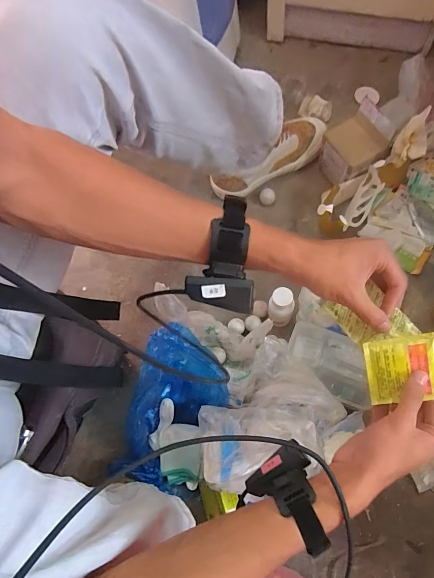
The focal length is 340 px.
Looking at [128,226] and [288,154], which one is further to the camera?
[288,154]

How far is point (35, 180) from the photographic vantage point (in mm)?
323

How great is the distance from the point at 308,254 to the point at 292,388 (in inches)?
9.74

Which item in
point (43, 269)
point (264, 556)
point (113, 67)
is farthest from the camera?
point (43, 269)

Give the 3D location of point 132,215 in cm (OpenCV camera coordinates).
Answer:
(-6.8, -5.5, 34.4)

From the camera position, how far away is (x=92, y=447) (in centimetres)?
58.4

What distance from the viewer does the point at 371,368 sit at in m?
0.332

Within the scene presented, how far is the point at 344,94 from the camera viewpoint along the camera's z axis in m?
0.891

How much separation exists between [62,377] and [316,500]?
0.373m

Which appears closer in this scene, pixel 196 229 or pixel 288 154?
pixel 196 229

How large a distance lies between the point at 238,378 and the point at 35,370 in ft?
0.928

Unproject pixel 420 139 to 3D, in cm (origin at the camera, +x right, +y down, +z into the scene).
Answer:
(37.3, -25.4, 65.4)

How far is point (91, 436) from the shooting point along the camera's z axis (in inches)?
23.30

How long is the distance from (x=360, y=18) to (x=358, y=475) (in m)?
1.019

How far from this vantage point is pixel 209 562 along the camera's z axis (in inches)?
9.37

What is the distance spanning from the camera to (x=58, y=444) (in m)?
0.480

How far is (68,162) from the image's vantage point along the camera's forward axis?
332 millimetres

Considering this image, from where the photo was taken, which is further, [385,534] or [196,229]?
[385,534]

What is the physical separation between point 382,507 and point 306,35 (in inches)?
42.56

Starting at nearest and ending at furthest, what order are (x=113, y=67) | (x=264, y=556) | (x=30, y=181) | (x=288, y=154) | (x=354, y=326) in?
(x=264, y=556) < (x=30, y=181) < (x=354, y=326) < (x=113, y=67) < (x=288, y=154)

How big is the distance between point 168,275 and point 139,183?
38.8 centimetres

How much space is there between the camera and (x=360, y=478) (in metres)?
0.257

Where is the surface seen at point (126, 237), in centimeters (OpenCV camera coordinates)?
(-7.6, -3.7, 35.2)
